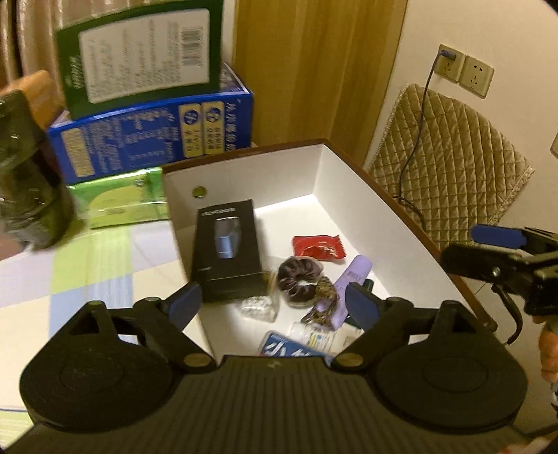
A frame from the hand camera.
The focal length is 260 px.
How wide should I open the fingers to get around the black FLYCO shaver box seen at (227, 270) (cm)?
About 7.6 cm across.

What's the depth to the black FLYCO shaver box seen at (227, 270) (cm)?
I'd estimate 27.5 cm.

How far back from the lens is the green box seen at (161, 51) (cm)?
Somewhere near 22.2 cm.

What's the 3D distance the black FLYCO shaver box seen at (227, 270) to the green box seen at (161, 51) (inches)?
I'd say 10.2 in.

